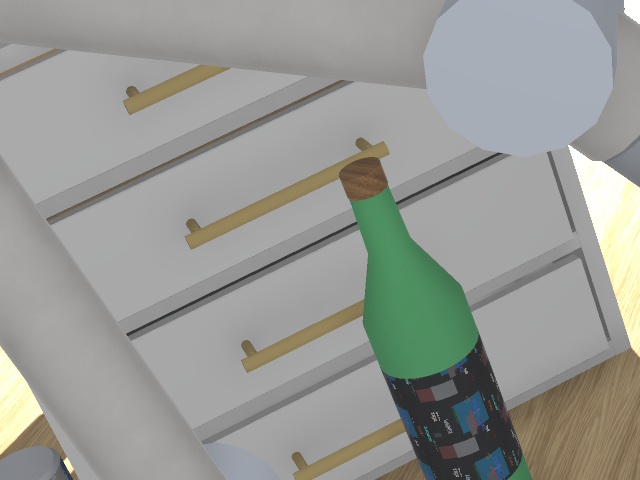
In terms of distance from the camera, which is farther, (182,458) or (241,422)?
(241,422)

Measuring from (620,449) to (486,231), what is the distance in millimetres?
197

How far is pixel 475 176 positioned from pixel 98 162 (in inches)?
11.50

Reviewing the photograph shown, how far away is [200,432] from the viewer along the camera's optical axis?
1.124m

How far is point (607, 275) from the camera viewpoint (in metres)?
1.190

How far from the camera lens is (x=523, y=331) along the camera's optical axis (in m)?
1.170

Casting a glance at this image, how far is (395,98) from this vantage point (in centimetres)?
106.8

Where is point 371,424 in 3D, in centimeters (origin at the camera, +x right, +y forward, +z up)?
(4.1, 115.5, -14.8)

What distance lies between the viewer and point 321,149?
106.3cm

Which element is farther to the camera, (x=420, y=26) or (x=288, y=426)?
(x=288, y=426)

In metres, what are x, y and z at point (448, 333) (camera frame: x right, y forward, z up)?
(0.090, 1.002, -0.065)

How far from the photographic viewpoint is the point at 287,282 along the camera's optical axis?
1091 millimetres

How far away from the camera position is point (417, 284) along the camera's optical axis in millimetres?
995

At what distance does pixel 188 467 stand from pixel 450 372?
0.638 ft

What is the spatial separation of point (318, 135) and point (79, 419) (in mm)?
275

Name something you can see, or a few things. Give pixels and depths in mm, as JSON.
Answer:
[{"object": "bottle", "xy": [429, 345], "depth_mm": 1000}]

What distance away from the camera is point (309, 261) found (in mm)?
1091

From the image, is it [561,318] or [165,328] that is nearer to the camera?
[165,328]
